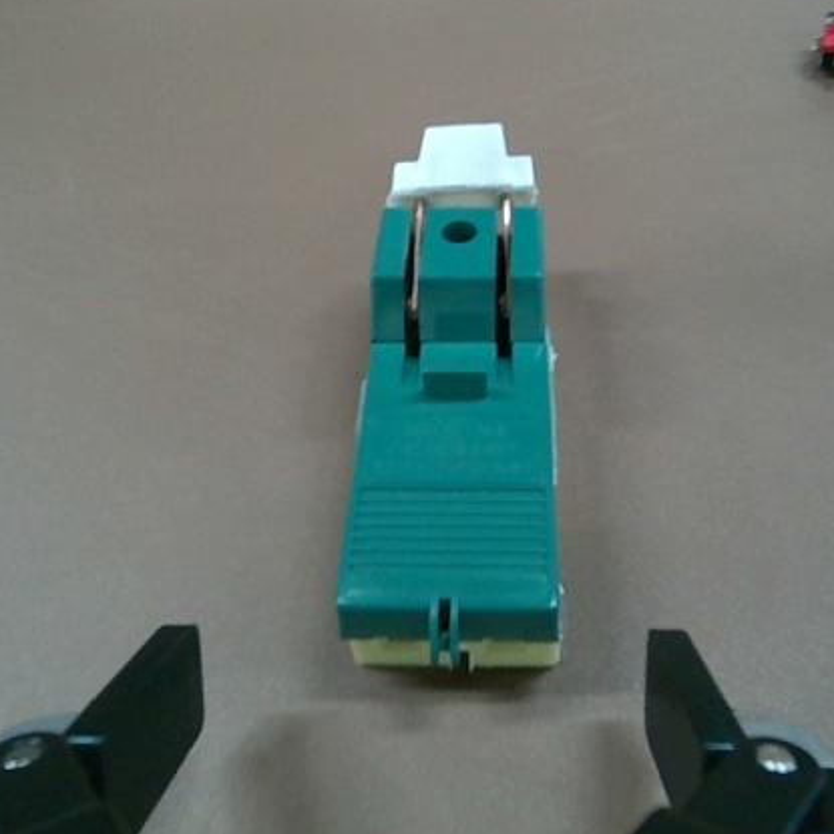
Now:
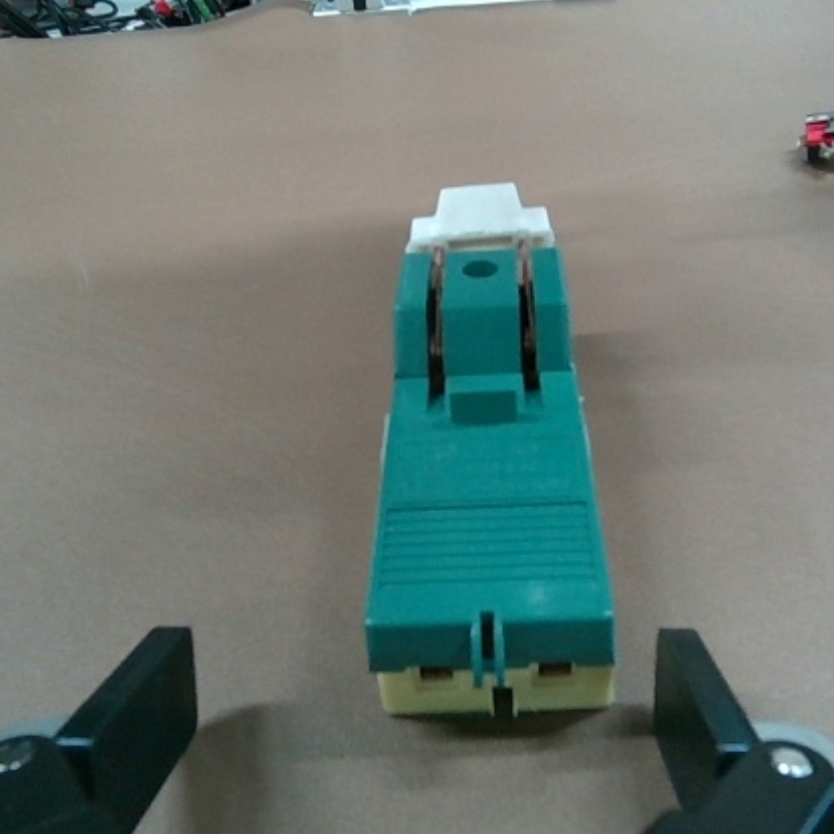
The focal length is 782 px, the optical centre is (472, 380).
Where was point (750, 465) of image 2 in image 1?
[714, 426]
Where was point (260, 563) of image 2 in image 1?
[245, 509]
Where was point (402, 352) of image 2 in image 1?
[380, 316]
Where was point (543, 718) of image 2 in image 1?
[498, 674]
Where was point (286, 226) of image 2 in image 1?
[272, 124]
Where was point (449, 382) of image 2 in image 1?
[424, 350]
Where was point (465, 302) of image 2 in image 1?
[441, 271]
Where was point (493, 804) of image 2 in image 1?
[447, 750]
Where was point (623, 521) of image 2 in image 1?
[587, 481]
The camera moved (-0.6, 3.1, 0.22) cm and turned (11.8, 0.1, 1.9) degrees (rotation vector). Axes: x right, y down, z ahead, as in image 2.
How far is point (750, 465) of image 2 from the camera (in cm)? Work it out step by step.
In image 1: (714, 426)
Lens distortion: small
Corrected for the turn = (714, 426) rotated by (-11.8, -0.1, -1.9) degrees = (725, 583)
Parallax in y = 583 - 465 = 118 px
Pixels from centre = 583 - 380 = 203 px
Depth = (focal length * move down - pixels from centre * move ahead) / parallax = (782 * 3.1 - 203 * 0.22) / 118 = (2424.2 - 44.66) / 118 = 2379.54 / 118 = 20.2 cm
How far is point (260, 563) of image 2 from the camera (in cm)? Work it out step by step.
In image 1: (245, 509)
Lens distortion: small
Corrected for the turn = (245, 509) rotated by (-11.8, -0.1, -1.9) degrees = (237, 691)
Parallax in y = 691 - 563 = 128 px
Pixels from centre = 691 - 380 = 311 px
Depth = (focal length * move down - pixels from centre * move ahead) / parallax = (782 * 3.1 - 311 * 0.22) / 128 = (2424.2 - 68.42) / 128 = 2355.78 / 128 = 18.4 cm
